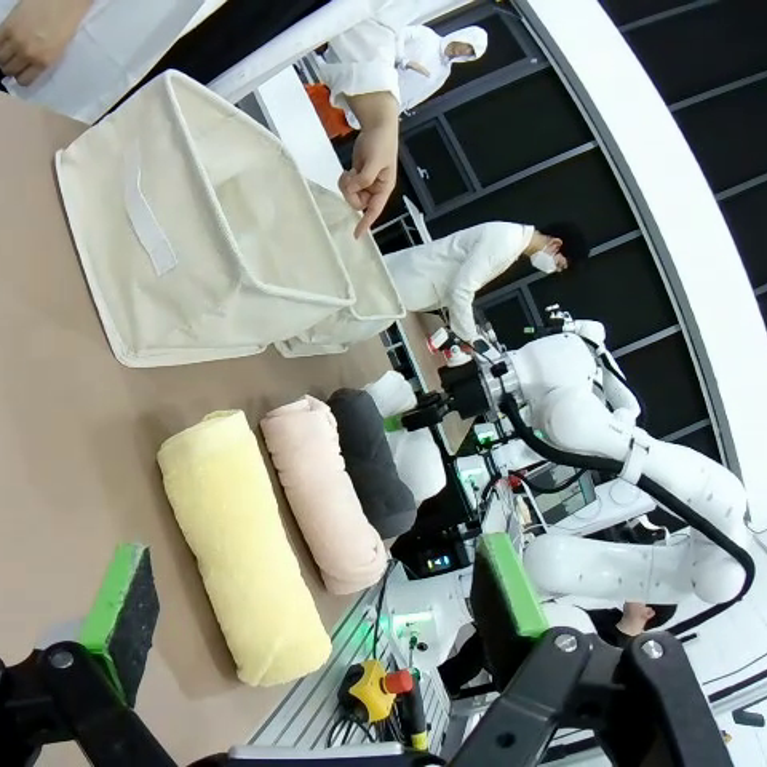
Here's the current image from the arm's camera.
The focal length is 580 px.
The real width of the yellow towel is roughly 2.9 in.
